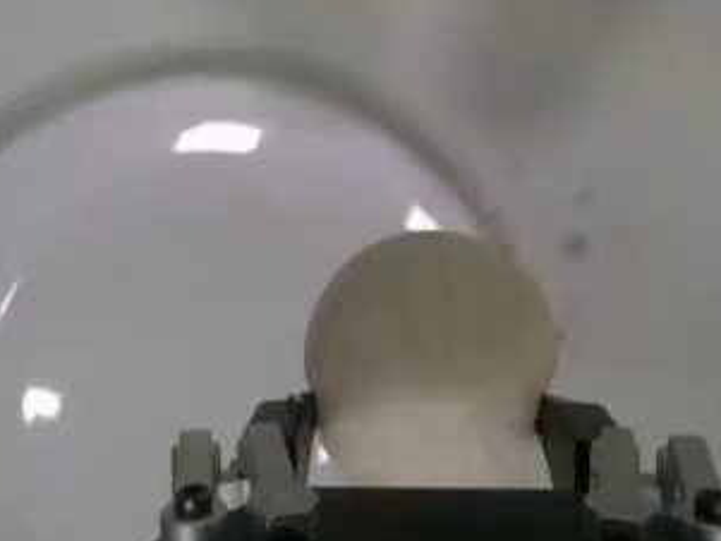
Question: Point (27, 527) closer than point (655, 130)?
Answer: Yes.

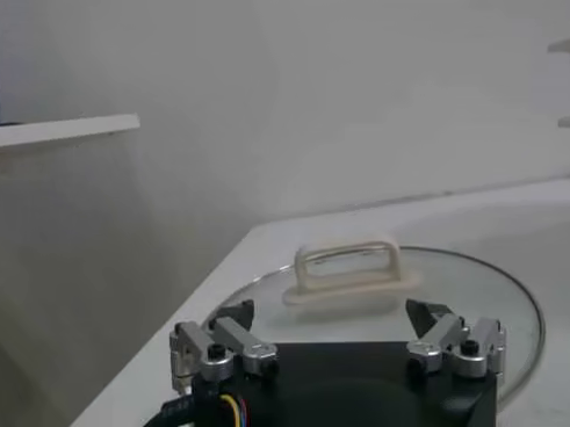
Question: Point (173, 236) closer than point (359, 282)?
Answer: No.

